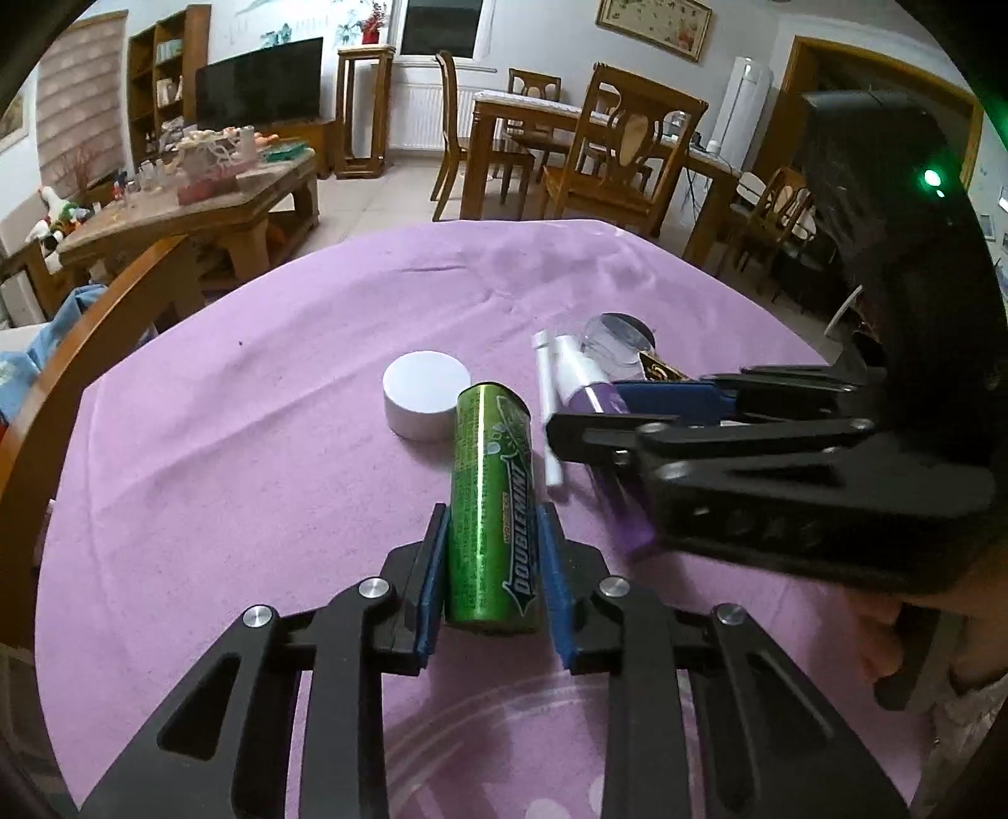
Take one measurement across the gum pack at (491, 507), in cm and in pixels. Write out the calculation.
Physical size ≈ 2.4 cm
Opposite edges: (451, 506), (534, 509)
Apparent size = √((534 - 451)² + (509 - 506)²) = 83 px
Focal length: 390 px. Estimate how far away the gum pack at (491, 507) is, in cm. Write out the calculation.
Depth = focal length · physical size / apparent size = 390 · 2.4 / 83 = 11.3 cm
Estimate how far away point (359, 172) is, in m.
2.42
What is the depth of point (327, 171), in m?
2.40
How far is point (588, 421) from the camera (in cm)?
11.3
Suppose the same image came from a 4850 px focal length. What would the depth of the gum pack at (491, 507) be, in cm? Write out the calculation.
Depth = focal length · physical size / apparent size = 4850 · 2.4 / 83 = 140.2 cm
